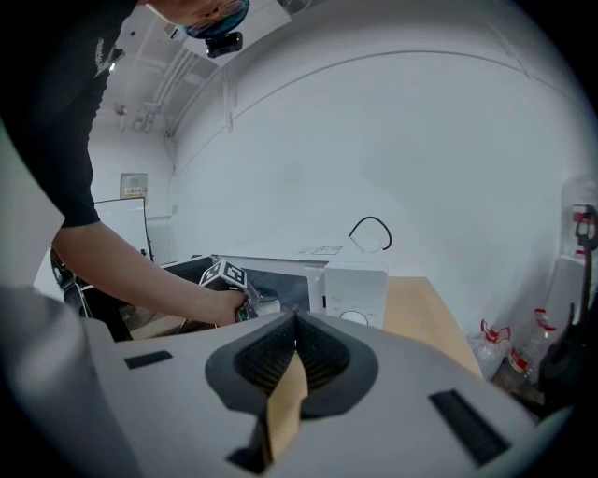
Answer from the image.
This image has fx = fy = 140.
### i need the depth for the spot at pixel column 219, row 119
105.2 cm.

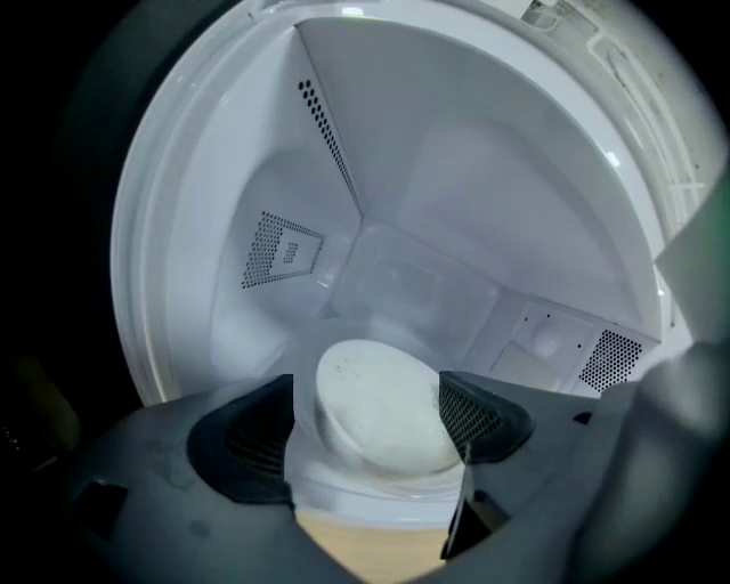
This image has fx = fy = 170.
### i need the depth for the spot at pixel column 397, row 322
28.0 cm.

